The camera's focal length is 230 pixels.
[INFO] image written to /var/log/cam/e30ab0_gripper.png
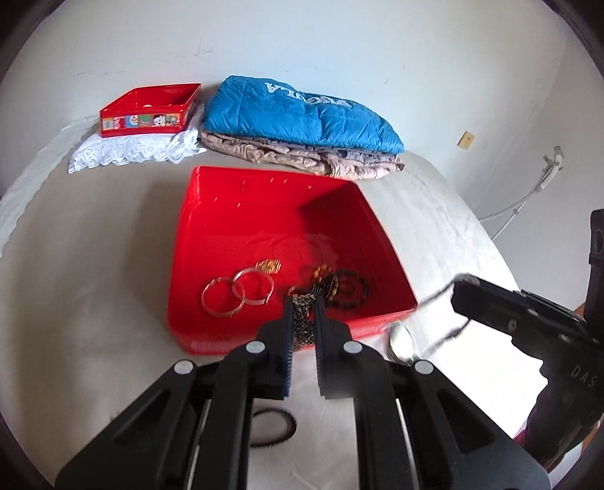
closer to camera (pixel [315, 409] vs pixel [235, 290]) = Pixel [315, 409].
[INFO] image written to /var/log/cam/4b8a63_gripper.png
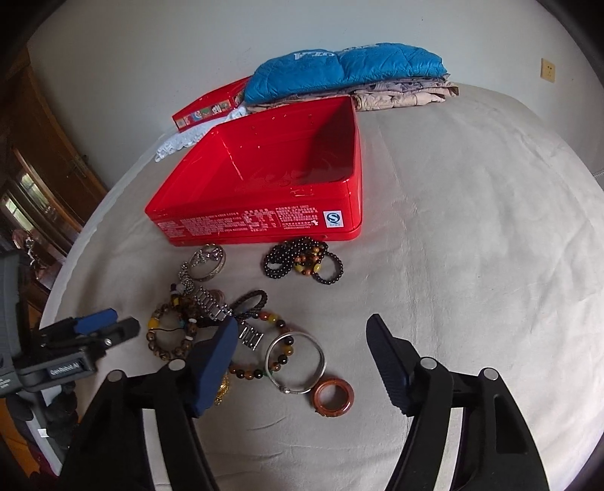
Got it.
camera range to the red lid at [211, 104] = 20.0 inches.
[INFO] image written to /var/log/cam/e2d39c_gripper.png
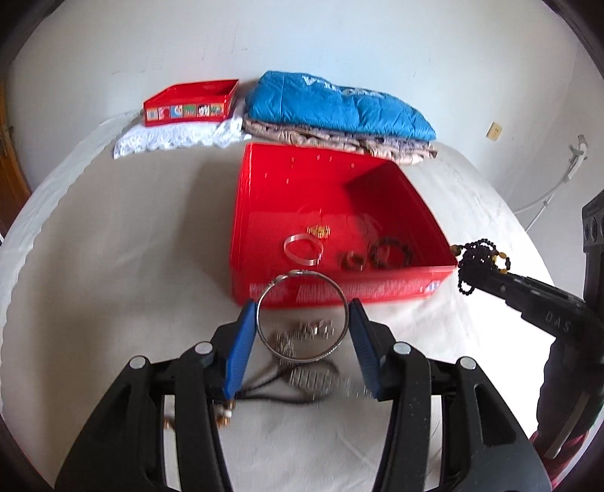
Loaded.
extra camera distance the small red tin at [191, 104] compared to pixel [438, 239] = 6.1 inches.
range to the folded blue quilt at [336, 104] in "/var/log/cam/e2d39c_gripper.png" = 17.6 inches.
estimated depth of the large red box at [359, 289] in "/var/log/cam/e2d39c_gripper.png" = 8.6 inches.
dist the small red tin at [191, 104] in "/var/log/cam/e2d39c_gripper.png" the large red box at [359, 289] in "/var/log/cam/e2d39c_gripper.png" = 20.8 inches.
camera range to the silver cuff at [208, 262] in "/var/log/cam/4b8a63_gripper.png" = 9.8 inches.
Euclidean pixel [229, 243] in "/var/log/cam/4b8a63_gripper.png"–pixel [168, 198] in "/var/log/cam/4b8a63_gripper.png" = 4.9 inches.
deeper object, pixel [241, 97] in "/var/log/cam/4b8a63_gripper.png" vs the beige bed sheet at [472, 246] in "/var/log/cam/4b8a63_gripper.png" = Pixel [241, 97] in "/var/log/cam/4b8a63_gripper.png".
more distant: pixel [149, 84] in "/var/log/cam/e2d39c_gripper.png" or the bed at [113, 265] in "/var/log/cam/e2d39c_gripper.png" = Pixel [149, 84] in "/var/log/cam/e2d39c_gripper.png".
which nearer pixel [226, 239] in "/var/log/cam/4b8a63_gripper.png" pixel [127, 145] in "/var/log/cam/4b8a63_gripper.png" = Pixel [226, 239] in "/var/log/cam/4b8a63_gripper.png".
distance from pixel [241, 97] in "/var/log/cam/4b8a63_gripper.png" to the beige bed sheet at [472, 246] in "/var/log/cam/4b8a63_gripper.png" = 26.3 inches.
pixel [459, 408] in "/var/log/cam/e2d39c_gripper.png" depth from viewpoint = 1.7 inches.
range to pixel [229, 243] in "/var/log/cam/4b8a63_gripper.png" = 10.0 inches.
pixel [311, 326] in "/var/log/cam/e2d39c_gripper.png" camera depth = 8.9 inches.
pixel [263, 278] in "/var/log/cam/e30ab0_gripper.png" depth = 10.9 inches.
